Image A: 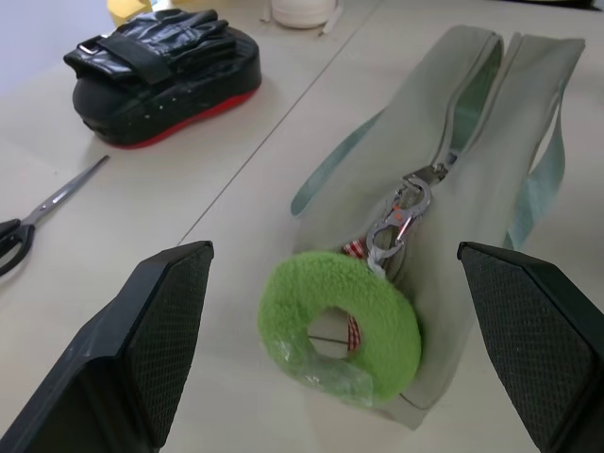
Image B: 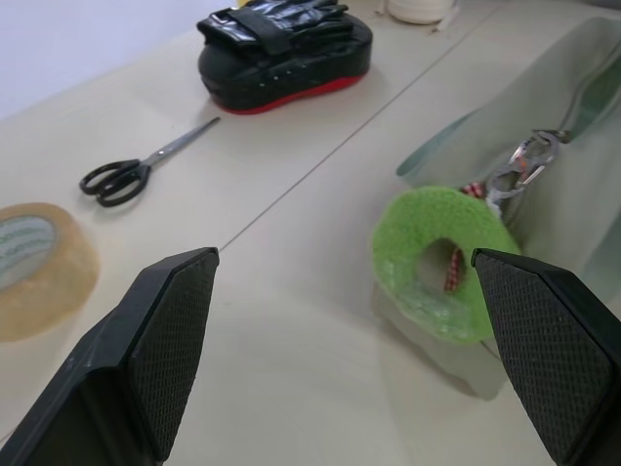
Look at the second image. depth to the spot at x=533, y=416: 75 millimeters.
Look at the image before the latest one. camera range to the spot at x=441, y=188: 165 millimeters.
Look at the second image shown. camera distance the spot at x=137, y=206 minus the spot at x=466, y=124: 162 millimeters.
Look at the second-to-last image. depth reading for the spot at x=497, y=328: 83 millimeters.
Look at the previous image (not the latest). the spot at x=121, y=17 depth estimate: 550 millimeters.
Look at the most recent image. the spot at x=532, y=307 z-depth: 77 millimeters.
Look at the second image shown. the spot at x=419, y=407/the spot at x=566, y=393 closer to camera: The spot at x=566, y=393.
